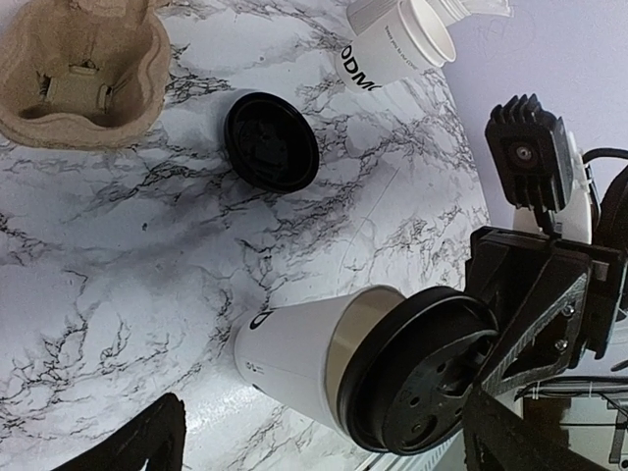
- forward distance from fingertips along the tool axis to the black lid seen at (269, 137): 224 mm.
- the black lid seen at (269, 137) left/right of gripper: Left.
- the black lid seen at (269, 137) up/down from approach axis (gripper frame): 54 mm up.
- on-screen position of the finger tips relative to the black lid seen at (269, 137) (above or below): Below.
